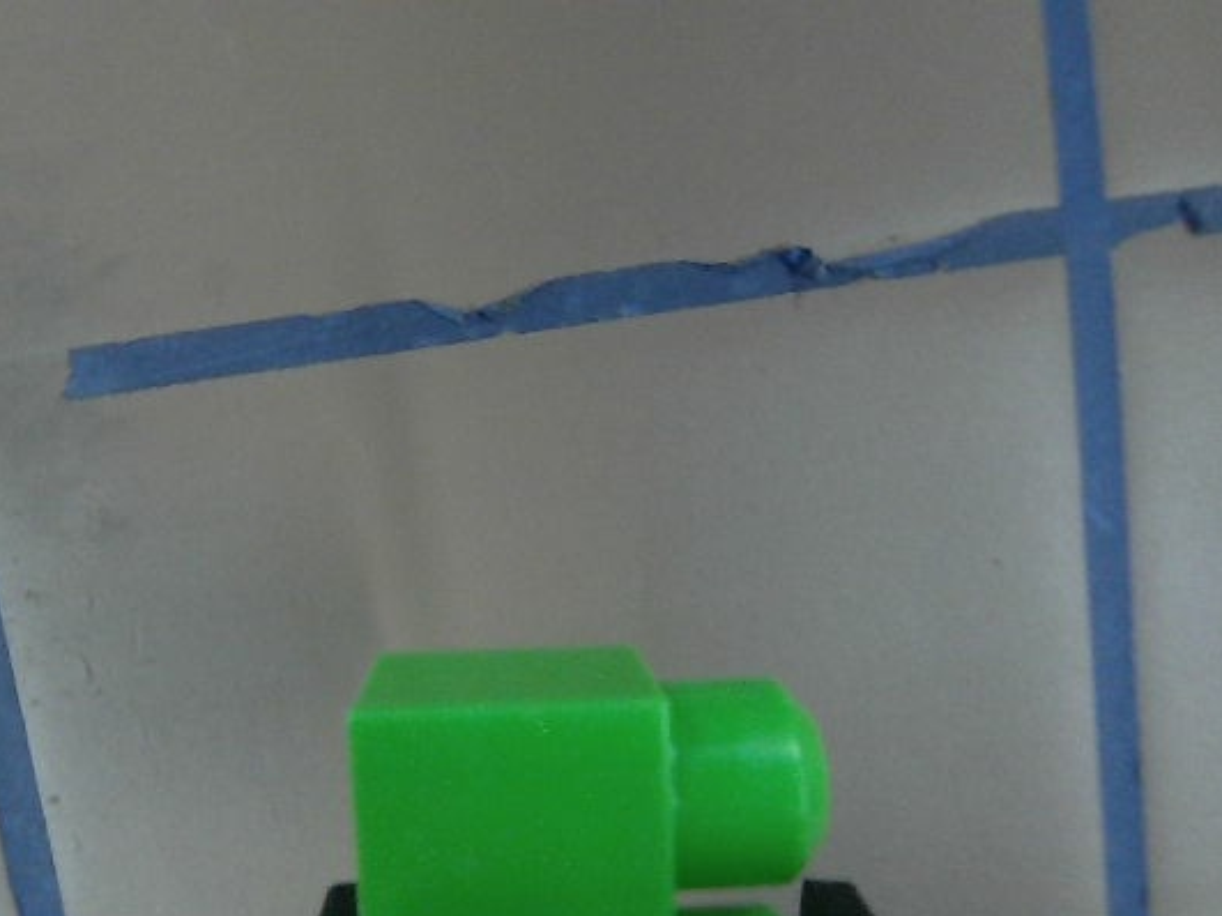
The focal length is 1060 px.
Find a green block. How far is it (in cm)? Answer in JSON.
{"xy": [539, 792], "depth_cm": 12.7}
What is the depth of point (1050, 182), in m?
0.221
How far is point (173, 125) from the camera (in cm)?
21.1
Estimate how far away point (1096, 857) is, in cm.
24.2
